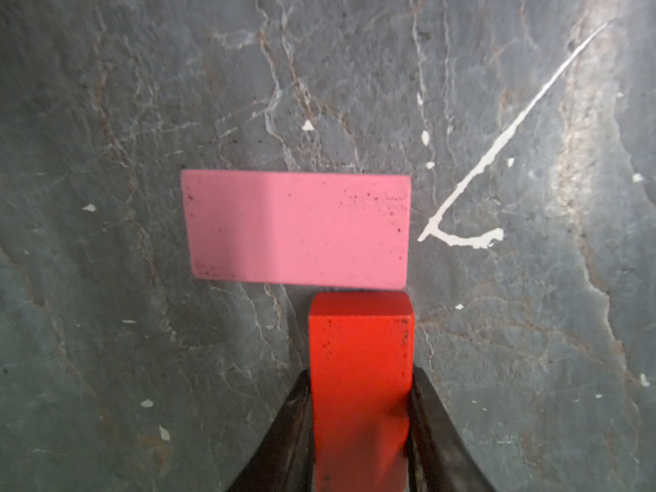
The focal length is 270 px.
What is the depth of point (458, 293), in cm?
8.7
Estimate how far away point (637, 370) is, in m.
0.088
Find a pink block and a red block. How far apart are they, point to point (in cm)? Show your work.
Pink block: pixel (277, 228), depth ≈ 7.3 cm
Red block: pixel (359, 323), depth ≈ 7.4 cm
Offset in the image plane ≈ 3.2 cm
Depth offset = 7.4 - 7.3 = 0.1 cm
Total distance = √(offset in the image plane² + depth offset²) = √(3.2² + 0.1²) = 3.2 cm
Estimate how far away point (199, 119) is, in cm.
8.2
